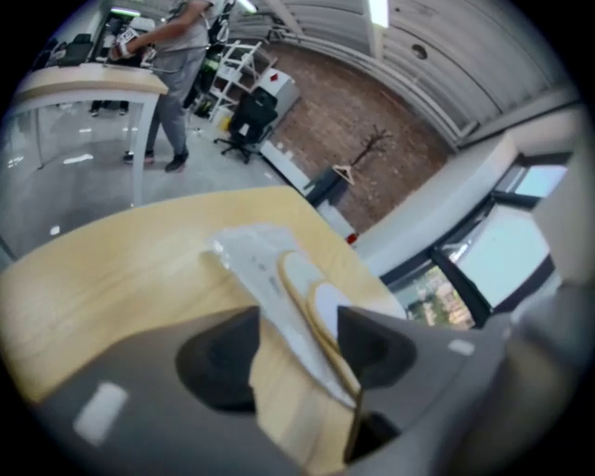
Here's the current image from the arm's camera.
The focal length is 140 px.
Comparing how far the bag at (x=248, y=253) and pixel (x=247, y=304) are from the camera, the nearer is pixel (x=247, y=304).
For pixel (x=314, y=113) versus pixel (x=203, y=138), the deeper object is pixel (x=314, y=113).
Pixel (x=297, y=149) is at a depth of 8 ft.
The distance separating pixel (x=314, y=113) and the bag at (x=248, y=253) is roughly 10 ft.
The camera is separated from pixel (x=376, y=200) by 7 ft.
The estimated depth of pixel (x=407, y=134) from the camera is 5 ft.
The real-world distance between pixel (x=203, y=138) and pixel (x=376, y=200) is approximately 10 ft.
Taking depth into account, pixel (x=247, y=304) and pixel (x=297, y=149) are 9 ft apart.
